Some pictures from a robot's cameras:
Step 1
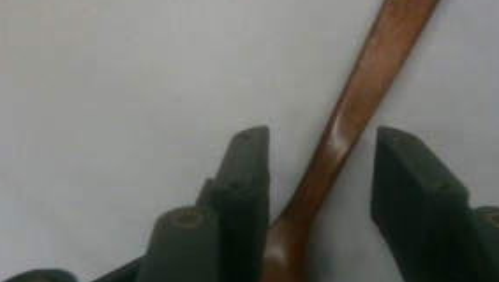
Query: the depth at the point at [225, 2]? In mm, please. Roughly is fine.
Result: 128mm
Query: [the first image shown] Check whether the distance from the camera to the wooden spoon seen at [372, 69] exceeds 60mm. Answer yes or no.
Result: yes
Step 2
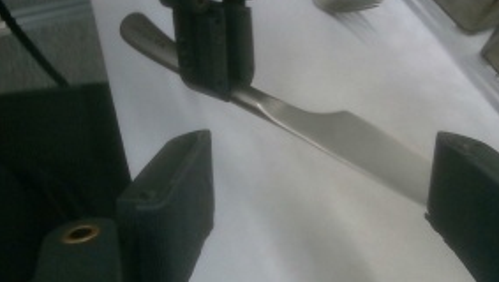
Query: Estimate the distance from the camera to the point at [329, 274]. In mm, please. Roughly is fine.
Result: 196mm
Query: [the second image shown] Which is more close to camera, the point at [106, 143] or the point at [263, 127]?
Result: the point at [263, 127]
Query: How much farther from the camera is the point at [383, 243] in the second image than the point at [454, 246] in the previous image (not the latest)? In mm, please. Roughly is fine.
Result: 136mm
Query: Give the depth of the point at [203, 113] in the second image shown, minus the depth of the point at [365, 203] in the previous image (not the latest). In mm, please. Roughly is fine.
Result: 133mm
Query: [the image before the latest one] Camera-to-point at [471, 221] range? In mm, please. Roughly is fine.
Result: 64mm
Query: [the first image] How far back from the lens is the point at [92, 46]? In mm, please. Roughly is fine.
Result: 138mm
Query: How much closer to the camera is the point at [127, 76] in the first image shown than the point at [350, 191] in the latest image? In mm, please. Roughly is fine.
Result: 84mm
